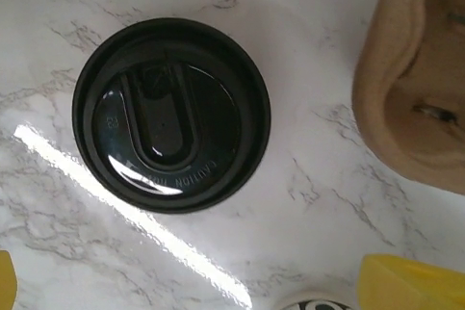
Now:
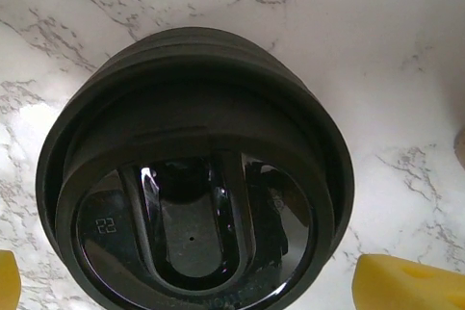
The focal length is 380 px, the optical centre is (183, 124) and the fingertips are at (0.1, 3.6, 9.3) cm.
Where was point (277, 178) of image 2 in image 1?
[211, 82]
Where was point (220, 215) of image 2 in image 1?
[179, 106]
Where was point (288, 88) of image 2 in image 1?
[223, 41]
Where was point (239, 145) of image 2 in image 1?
[184, 56]
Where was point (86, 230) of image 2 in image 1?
[100, 124]
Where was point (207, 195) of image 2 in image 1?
[170, 94]
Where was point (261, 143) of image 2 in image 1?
[198, 57]
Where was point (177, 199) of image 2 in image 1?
[153, 98]
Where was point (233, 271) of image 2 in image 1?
[191, 148]
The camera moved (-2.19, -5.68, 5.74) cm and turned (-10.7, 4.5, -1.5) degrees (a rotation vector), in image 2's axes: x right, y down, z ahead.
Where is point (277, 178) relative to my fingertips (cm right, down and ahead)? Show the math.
Same point in image 1: (211, 82)
Lens distortion: small
With the camera's turn undone = (211, 82) rotated by (10.7, -4.5, 1.5) degrees = (184, 8)
Parallax in y = 8 - 178 = -170 px
Pixels from centre = 8 - 124 = -116 px
Depth = (focal length * move down - pixels from centre * move ahead) / parallax = (380 * (-5.68) - (-116) * 5.74) / (-170) = (-2158.4 - (-665.84)) / (-170) = -1492.56 / (-170) = 8.8 cm
Right of the camera = (x - centre x) * depth / focal length = (277 - 183) * 8.8 / 380 = 2.2 cm
Down from the camera = (y - centre y) * depth / focal length = (178 - 124) * 8.8 / 380 = 1.3 cm
Offset = (right, down, depth) - fingertips = (2.2, 1.3, 8.8) - (0.1, 3.6, 9.3) = (2.1, -2.3, -0.5) cm
If I closed now, would that point be between the fingertips? no
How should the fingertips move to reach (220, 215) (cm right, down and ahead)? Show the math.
Same point in image 1: (179, 106)
Lens distortion: small
With the camera's turn undone = (179, 106) rotated by (10.7, -4.5, 1.5) degrees = (150, 33)
Parallax in y = 33 - 215 = -182 px
Pixels from centre = 33 - 124 = -91 px
Depth = (focal length * move down - pixels from centre * move ahead) / parallax = (380 * (-5.68) - (-91) * 5.74) / (-182) = (-2158.4 - (-522.34)) / (-182) = -1636.06 / (-182) = 9.0 cm
Right of the camera = (x - centre x) * depth / focal length = (220 - 183) * 9.0 / 380 = 0.9 cm
Down from the camera = (y - centre y) * depth / focal length = (215 - 124) * 9.0 / 380 = 2.2 cm
Offset = (right, down, depth) - fingertips = (0.9, 2.2, 9.0) - (0.1, 3.6, 9.3) = (0.8, -1.4, -0.3) cm
If I closed now, would that point be between the fingertips? maybe
